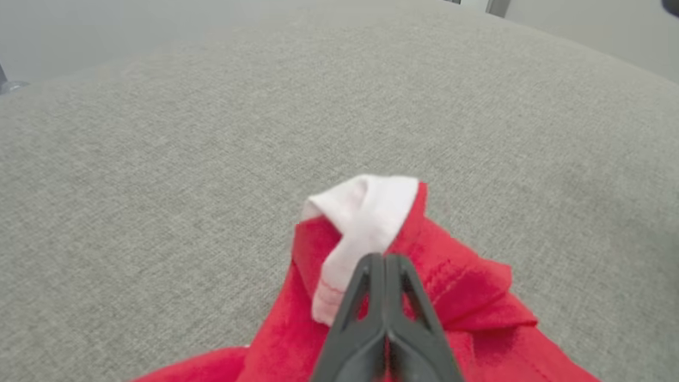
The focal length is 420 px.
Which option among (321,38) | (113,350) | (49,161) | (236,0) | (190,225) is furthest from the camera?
(236,0)

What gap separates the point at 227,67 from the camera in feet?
1.09

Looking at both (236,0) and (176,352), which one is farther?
(236,0)

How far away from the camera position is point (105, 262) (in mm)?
168

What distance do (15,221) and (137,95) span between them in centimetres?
12.4

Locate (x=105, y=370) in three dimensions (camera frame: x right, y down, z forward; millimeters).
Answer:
(-73, 56, 134)

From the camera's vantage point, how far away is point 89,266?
16.6 cm

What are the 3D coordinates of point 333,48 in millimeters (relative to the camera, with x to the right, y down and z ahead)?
(-3, -124, 388)

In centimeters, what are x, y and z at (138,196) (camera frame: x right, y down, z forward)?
(-8.9, 0.3, 20.1)

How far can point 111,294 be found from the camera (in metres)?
0.16

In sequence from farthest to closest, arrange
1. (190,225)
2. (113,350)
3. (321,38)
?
(321,38) > (190,225) > (113,350)

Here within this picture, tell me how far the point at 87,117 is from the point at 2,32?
0.37 m

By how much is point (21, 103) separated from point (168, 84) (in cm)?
8.0

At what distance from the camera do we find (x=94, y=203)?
19.4 cm

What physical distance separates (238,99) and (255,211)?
116 millimetres

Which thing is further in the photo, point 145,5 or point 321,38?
point 145,5

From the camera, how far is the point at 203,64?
332mm

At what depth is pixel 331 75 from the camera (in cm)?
33.7

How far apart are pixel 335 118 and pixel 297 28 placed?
0.591ft

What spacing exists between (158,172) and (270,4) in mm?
626

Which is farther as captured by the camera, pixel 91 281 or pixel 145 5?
pixel 145 5

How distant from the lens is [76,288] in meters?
0.16

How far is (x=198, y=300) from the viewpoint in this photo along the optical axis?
15.8 centimetres
